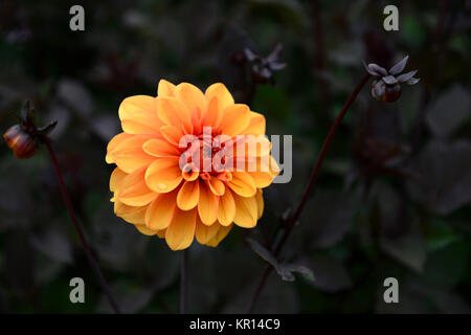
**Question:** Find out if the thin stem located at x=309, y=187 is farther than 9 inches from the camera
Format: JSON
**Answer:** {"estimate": true}

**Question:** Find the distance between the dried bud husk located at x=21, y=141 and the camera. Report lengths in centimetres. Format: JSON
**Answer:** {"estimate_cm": 43.6}

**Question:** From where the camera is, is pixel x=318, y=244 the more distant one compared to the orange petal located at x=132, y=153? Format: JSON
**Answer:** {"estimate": true}

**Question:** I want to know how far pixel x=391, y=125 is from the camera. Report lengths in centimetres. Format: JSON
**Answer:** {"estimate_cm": 61.5}

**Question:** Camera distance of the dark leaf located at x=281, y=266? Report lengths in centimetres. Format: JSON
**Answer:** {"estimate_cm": 45.2}

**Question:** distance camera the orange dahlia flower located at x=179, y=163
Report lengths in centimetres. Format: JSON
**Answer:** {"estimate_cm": 42.6}

